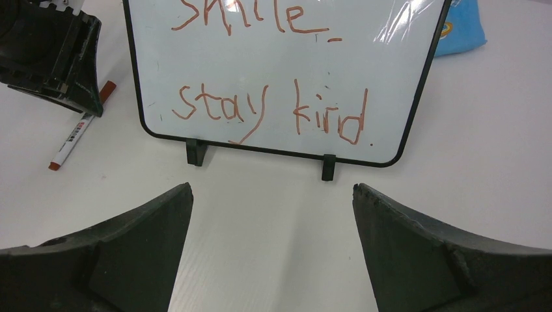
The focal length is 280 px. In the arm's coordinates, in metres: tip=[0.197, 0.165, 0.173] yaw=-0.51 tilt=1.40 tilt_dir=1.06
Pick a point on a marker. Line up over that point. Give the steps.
Marker: pixel (110, 86)
Spot straight below the gripper: (272, 250)
Gap right in the image ~ -0.226 m
Gap up in the image ~ 0.217 m
Image right, in the arm's axes = (cos(yaw), sin(yaw)) = (cos(-0.51), sin(-0.51)) = (0.873, -0.488)
Image up, in the arm's axes = (-sin(yaw), cos(yaw)) = (0.488, 0.873)
Move = gap right * image right + gap up * image up = -0.226 * (0.873, -0.488) + 0.217 * (0.488, 0.873) = (-0.091, 0.300) m
Goal = tip + move = (0.197, 0.165) + (-0.091, 0.300) = (0.106, 0.465) m
Length of the move = sqrt((-0.091)**2 + 0.300**2) = 0.313 m
Lined up to begin with (within 0.02 m)? 0.313 >= 0.02, so no
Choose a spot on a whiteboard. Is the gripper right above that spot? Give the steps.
Whiteboard: pixel (275, 76)
Spot straight below the gripper: (272, 250)
Gap right in the image ~ 0.002 m
Gap up in the image ~ 0.149 m
Image right, in the arm's axes = (cos(yaw), sin(yaw)) = (cos(-0.51), sin(-0.51)) = (0.873, -0.488)
Image up, in the arm's axes = (-sin(yaw), cos(yaw)) = (0.488, 0.873)
Move = gap right * image right + gap up * image up = 0.002 * (0.873, -0.488) + 0.149 * (0.488, 0.873) = (0.074, 0.129) m
Goal = tip + move = (0.197, 0.165) + (0.074, 0.129) = (0.271, 0.294) m
Length of the move = sqrt(0.074**2 + 0.129**2) = 0.149 m
Lined up (within 0.02 m)? 0.149 >= 0.02, so no
